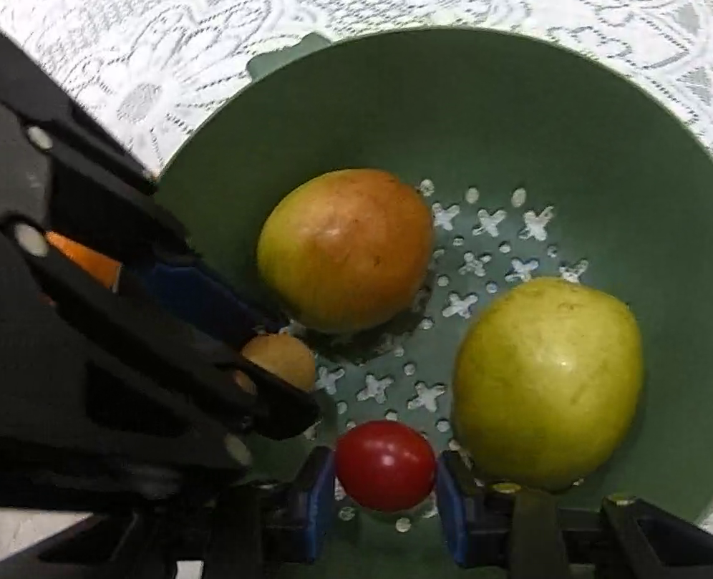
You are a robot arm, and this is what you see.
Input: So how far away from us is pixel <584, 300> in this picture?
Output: ~15.4 cm
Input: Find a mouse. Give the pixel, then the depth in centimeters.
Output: No mouse visible
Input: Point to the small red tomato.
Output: <385, 475>
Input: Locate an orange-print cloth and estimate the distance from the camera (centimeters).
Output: No orange-print cloth in view
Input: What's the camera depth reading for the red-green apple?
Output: ~17.9 cm
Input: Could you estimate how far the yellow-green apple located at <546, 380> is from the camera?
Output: ~14.6 cm
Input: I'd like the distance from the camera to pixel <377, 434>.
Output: ~14.7 cm
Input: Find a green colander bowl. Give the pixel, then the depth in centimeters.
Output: <538, 91>, 18.7 cm
